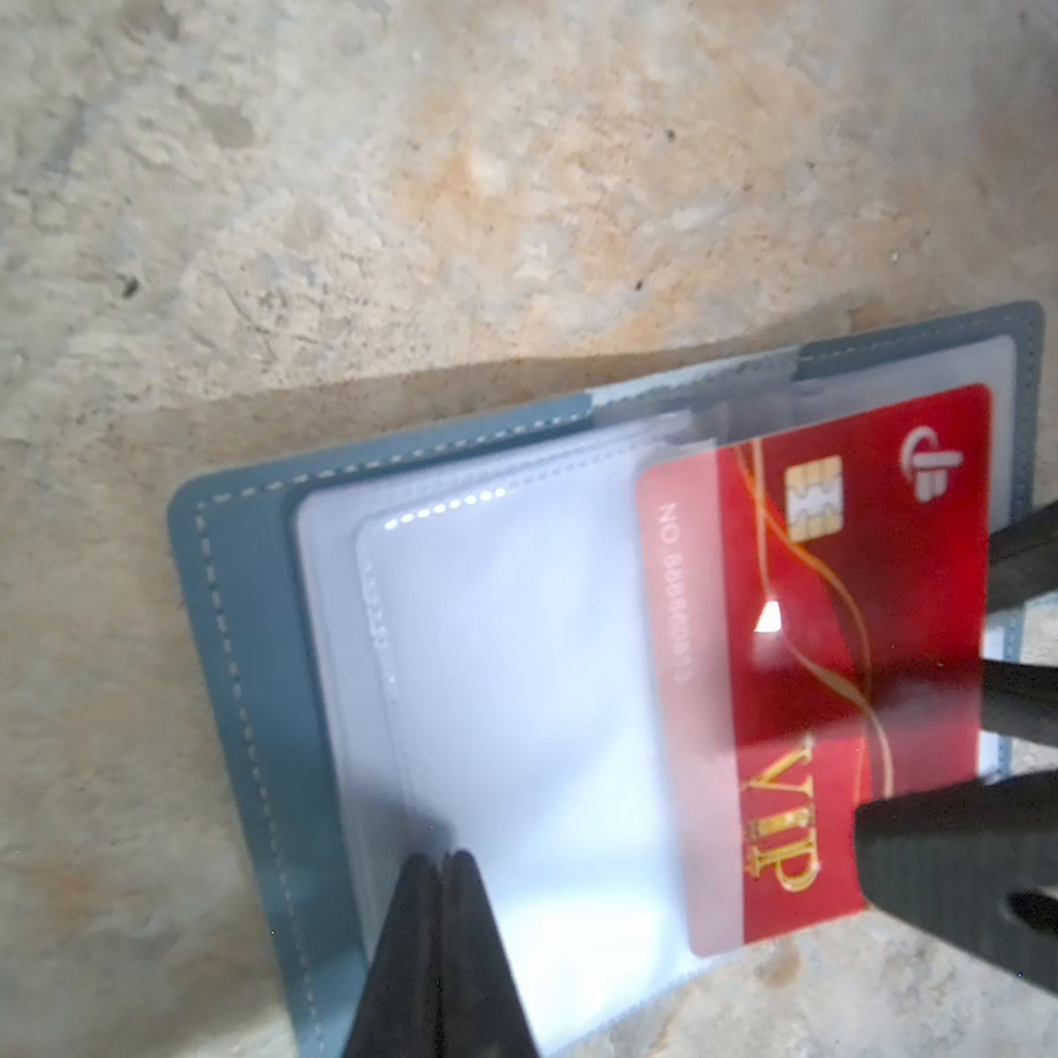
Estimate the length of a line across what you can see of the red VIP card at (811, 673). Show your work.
Real size ≈ 5.4 cm
Edge pixels: (660, 692), (979, 652)
Apparent size = √((979 - 660)² + (692 - 652)²) = 321 px
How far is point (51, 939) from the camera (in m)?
0.09
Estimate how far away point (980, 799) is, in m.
0.08
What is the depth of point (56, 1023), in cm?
8.7
